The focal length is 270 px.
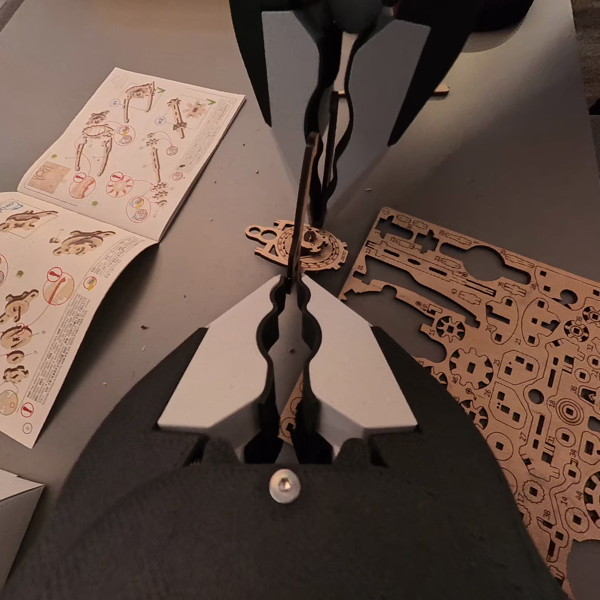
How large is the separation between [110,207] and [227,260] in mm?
107

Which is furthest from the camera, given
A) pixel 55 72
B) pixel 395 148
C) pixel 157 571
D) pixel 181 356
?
pixel 55 72

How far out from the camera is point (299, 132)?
133 mm

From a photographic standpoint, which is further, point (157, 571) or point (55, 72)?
point (55, 72)

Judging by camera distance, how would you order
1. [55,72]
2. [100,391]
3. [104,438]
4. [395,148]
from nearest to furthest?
[104,438], [100,391], [395,148], [55,72]

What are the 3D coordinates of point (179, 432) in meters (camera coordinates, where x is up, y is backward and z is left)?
(-0.032, -0.063, 0.029)

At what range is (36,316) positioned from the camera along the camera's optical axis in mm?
168

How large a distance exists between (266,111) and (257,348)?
11.6 cm

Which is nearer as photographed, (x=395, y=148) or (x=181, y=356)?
(x=181, y=356)

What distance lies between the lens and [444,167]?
7.94 inches

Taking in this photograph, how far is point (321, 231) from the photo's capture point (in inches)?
6.92

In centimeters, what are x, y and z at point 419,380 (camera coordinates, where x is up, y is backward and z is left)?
(-2.3, -7.7, -3.4)

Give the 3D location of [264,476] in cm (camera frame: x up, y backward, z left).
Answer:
(-3.4, -5.1, 0.7)

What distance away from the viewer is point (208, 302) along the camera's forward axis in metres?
0.18

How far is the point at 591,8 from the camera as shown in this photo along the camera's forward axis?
4.059ft

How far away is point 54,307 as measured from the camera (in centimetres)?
16.7

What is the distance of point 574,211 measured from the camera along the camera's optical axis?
0.603 ft

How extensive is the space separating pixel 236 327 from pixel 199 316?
9.2cm

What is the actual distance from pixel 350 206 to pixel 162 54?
0.26m

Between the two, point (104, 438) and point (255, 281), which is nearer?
point (104, 438)

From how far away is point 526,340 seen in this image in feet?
0.52

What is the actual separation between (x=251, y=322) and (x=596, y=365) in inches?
7.56

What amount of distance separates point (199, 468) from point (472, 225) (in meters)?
0.21
